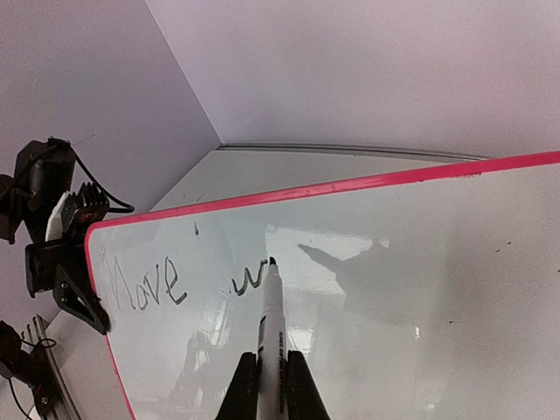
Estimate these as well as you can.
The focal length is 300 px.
Q1. Is the surface at <191, 103> out past 40 centimetres from the camera?
A1. yes

Q2. How far are the white marker at pixel <272, 325> and the surface at <108, 381> from each other in cm? Number only.
A2. 47.2

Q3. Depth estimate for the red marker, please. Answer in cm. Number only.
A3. no red marker in view

